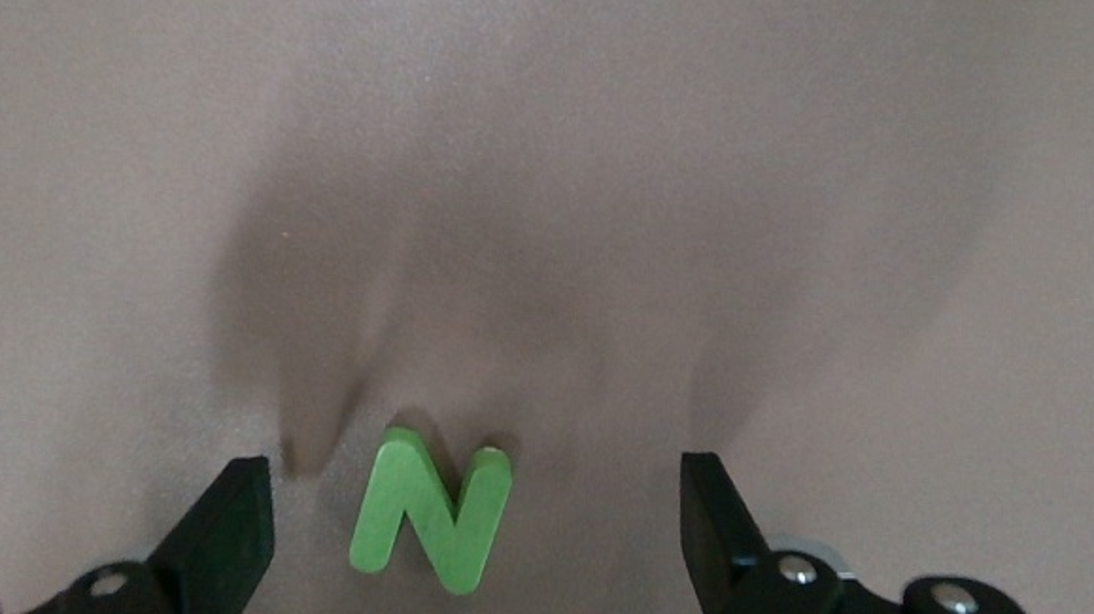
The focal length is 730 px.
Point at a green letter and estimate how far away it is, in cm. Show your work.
Position in the image: (403, 484)
Opposite edges: (365, 494), (497, 527)
Size in the image = √((497 - 365)² + (527 - 494)²) = 136 px
Real size ≈ 2.9 cm
Distance from the camera = focal length · real size / size in the image = 730 · 2.9 / 136 = 15.6 cm
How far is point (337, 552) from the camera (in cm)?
16.5
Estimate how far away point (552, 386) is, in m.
0.161
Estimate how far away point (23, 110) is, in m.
0.147
